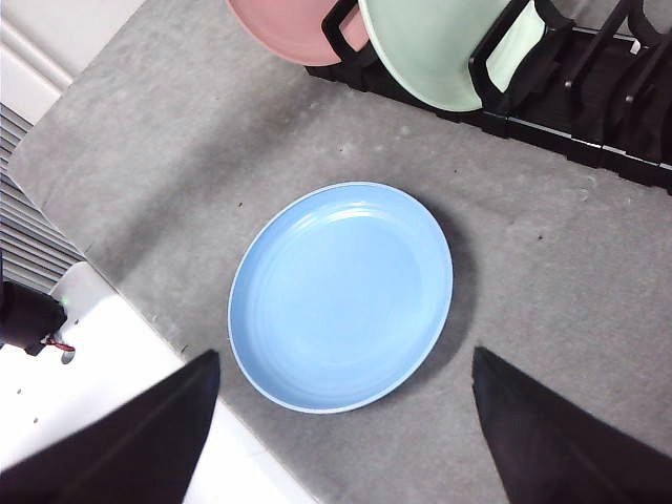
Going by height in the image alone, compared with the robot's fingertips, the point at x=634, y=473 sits lower.
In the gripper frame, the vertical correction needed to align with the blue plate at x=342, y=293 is 11 cm down.
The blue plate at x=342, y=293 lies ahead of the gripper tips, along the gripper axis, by 25 cm.
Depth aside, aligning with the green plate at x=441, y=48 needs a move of 8 cm to the right and 9 cm up.
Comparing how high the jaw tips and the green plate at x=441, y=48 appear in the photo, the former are lower.
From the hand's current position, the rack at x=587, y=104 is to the right.
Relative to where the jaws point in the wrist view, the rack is 4 cm up.
